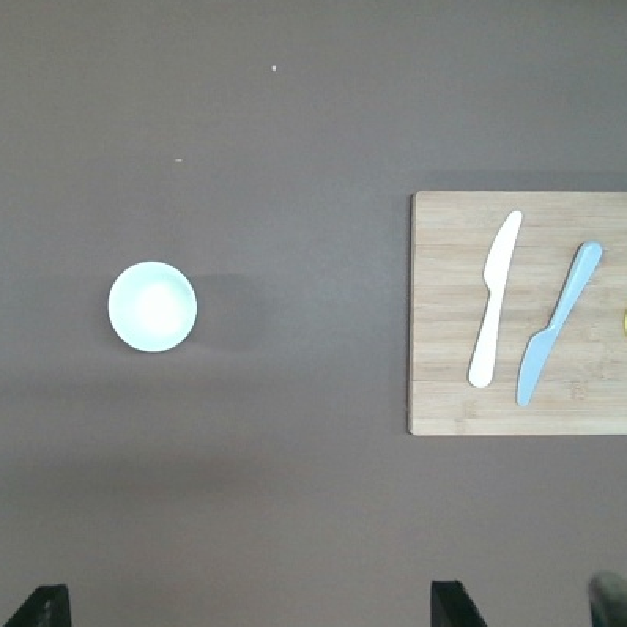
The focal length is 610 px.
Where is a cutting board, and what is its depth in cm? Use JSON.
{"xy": [604, 386], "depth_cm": 60.4}
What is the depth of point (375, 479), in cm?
61.7
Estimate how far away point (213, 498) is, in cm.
61.7
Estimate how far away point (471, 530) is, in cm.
62.3
